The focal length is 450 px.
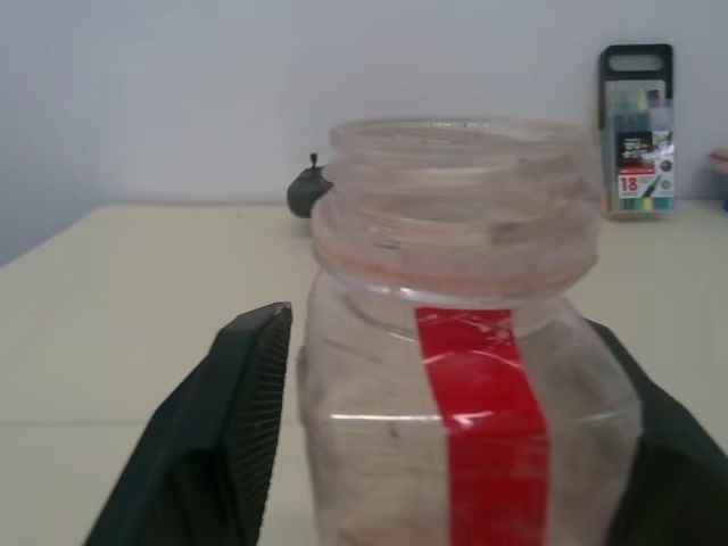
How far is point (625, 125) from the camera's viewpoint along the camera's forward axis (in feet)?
1.639

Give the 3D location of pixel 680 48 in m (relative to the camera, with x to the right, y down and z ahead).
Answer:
(0.365, -0.262, 0.508)

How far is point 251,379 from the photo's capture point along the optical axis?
0.070 metres

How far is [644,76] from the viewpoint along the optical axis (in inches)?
20.04

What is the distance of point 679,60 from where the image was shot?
1.685ft

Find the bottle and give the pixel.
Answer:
(455,342)

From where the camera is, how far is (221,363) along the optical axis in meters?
0.071

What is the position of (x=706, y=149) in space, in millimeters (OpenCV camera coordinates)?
(430, -159, 554)

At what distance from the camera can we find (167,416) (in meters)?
0.063

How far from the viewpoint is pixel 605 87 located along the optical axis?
509 mm

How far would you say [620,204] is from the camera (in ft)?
1.632
